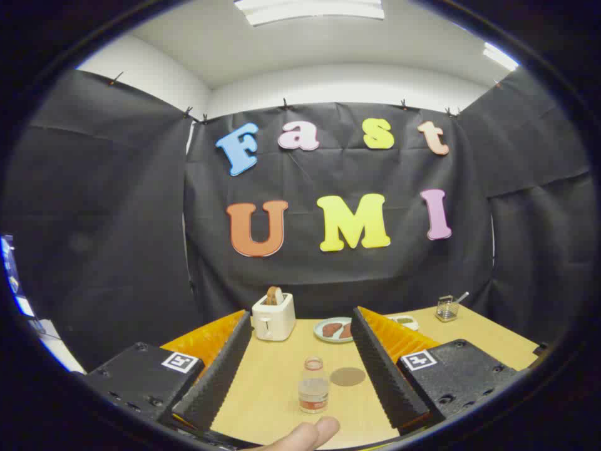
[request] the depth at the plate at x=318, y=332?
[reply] 64.8 cm
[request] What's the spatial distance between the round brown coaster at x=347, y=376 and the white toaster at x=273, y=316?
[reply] 35.0 cm
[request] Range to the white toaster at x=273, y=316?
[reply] 64.1 cm
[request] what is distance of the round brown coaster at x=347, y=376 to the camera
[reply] 38.3 cm
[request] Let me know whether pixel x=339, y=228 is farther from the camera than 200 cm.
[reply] no
